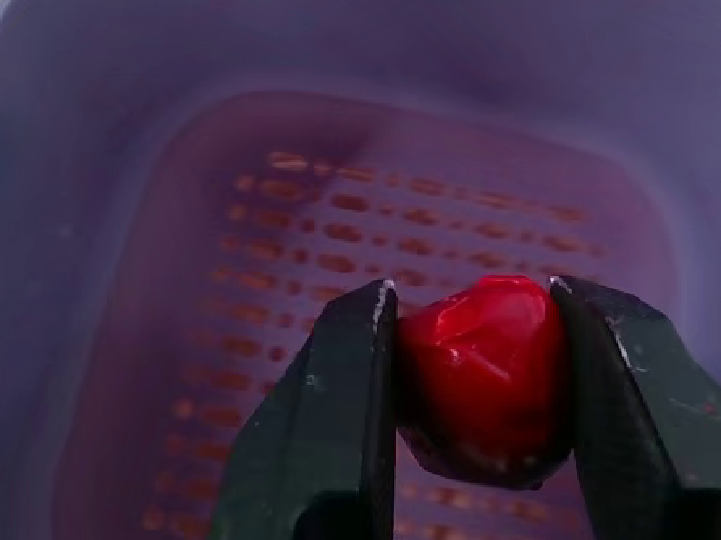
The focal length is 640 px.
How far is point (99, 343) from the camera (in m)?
0.144
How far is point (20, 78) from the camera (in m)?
0.106
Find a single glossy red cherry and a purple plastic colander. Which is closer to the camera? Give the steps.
Single glossy red cherry: at (482, 372), depth ~ 7.9 cm
Purple plastic colander: at (109, 262), depth ~ 14.8 cm
Depths: 7.9 < 14.8
Closer: single glossy red cherry
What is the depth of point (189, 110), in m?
0.157
